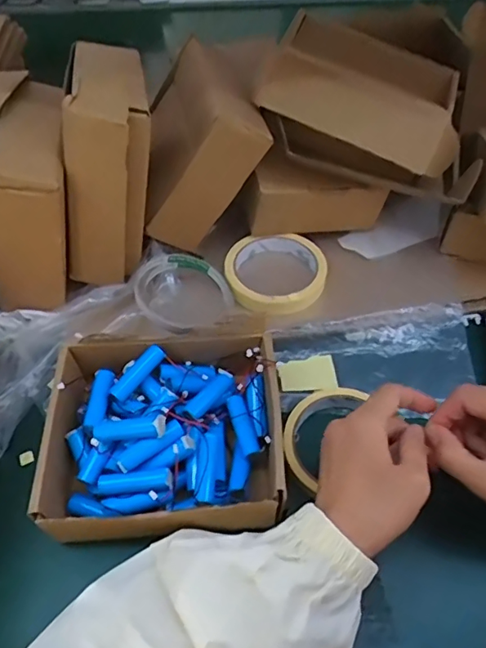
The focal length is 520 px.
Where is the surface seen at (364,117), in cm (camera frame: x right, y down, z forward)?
(11.4, -19.4, 48.8)

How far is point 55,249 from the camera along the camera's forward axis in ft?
1.380

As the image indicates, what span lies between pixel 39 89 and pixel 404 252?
0.372 metres

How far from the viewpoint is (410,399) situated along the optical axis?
0.347 metres

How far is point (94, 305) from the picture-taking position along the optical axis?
0.465 m

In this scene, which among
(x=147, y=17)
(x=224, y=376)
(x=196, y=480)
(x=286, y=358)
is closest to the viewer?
(x=196, y=480)

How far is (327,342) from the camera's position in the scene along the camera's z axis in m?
0.466

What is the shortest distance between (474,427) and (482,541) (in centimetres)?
8.8

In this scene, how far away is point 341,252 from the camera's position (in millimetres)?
513

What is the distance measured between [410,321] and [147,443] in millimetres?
263

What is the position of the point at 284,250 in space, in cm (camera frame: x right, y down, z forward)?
(4.2, -7.4, 52.5)

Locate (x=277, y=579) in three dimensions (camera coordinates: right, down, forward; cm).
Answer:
(1.9, 13.9, 28.1)

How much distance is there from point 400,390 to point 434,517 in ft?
0.358

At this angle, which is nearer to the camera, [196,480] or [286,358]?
[196,480]

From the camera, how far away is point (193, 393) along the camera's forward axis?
404 mm

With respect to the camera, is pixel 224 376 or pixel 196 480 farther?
pixel 224 376

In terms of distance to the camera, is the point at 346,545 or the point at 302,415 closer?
the point at 346,545

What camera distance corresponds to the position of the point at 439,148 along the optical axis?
1.549 ft

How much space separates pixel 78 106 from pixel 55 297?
167 mm

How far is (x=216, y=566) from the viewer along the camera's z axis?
0.291 m

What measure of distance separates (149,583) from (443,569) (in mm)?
219

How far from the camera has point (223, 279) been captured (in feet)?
1.582

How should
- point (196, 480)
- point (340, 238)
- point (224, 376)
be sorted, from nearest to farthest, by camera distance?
point (196, 480) < point (224, 376) < point (340, 238)
